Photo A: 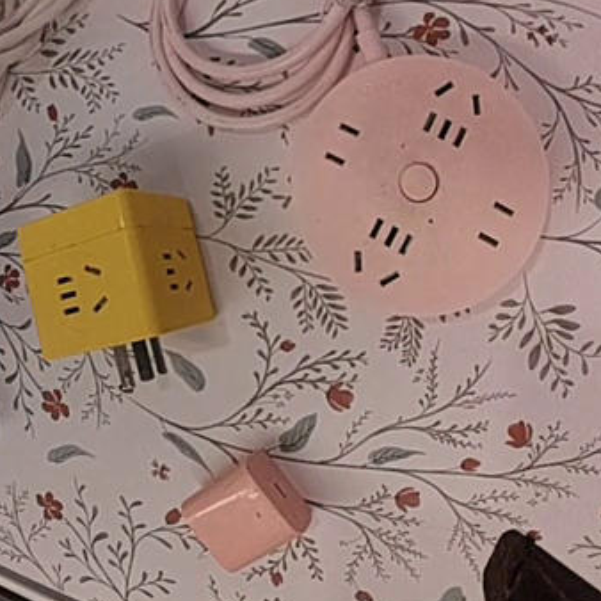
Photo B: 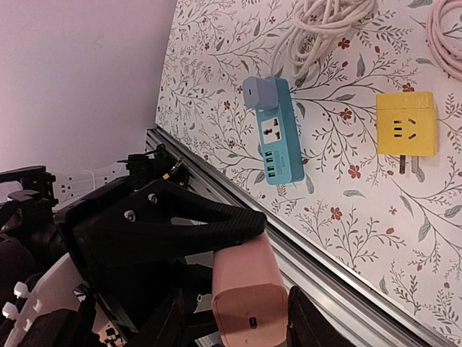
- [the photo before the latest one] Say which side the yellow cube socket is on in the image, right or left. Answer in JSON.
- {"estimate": "left"}
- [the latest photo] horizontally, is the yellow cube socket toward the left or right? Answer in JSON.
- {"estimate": "right"}
